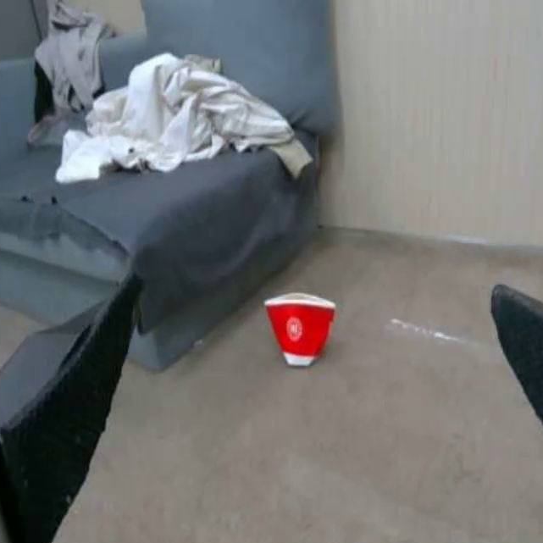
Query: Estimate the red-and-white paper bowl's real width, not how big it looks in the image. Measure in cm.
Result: 12.5
